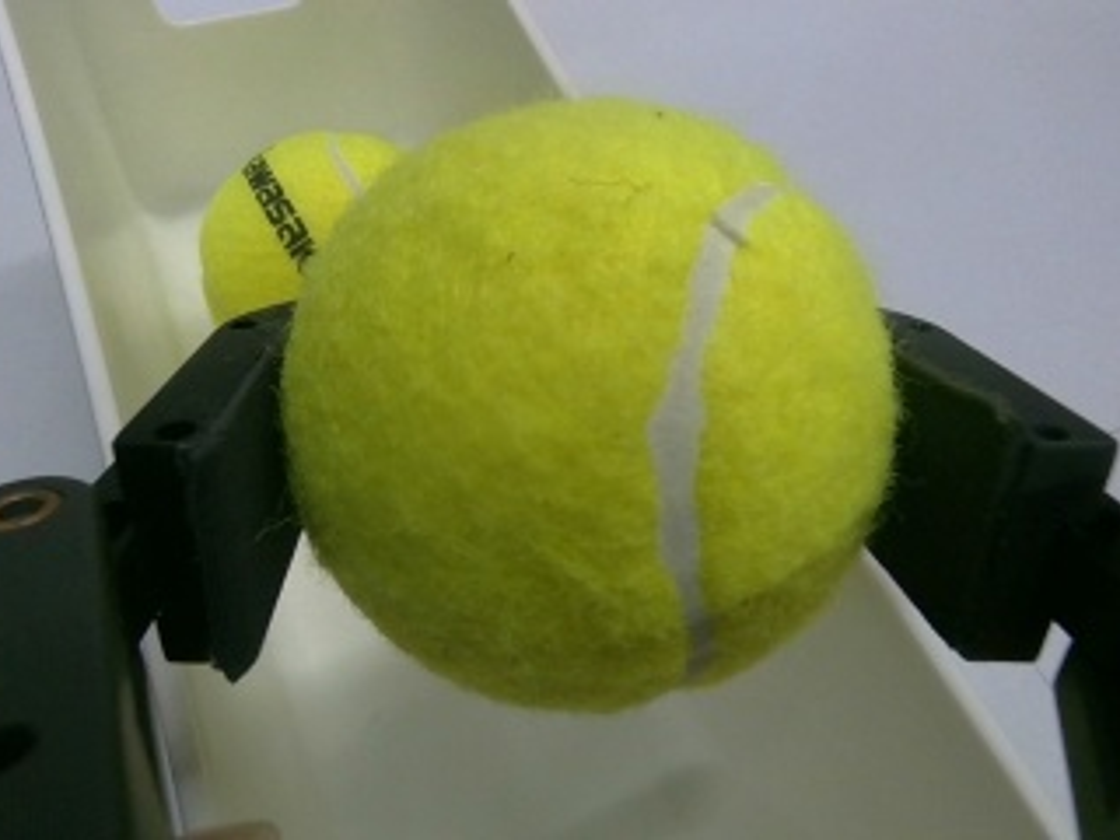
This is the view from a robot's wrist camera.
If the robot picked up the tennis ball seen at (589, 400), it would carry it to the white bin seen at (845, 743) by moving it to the right in the frame.
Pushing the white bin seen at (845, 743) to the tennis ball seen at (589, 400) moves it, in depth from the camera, closer
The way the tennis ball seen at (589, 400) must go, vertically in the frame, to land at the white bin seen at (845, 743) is down.
